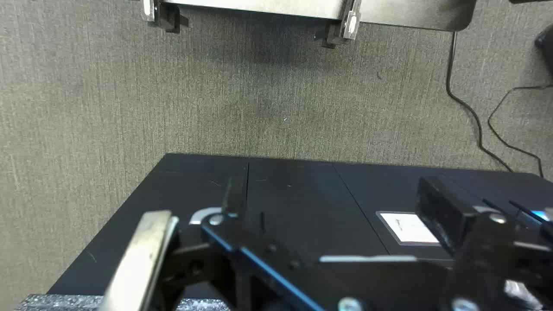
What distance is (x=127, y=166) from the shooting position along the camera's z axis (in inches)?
50.26

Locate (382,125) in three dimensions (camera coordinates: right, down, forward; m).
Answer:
(0.423, -0.125, 1.277)

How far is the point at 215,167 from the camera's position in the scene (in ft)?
3.529

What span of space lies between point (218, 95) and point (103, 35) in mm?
444

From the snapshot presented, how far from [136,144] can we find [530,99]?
1580 mm

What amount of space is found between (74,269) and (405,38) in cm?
121.2

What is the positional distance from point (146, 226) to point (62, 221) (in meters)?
1.524

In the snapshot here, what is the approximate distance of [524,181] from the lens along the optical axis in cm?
118.6

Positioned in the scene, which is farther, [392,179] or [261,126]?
[261,126]

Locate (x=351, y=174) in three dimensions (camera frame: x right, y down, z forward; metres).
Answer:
(0.260, 0.061, 1.116)

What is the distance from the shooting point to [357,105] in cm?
124.4

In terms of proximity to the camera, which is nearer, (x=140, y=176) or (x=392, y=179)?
(x=392, y=179)

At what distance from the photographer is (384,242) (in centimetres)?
71.8

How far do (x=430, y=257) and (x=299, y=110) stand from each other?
72.8 centimetres

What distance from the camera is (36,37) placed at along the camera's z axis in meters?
1.107

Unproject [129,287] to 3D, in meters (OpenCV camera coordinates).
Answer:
(-0.039, 0.034, 0.083)

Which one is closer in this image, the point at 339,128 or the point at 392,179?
the point at 392,179

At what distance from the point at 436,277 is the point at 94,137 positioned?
1.378 m

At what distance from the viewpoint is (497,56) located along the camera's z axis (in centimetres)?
120.8

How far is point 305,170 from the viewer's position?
3.651ft

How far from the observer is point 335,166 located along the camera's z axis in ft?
3.872
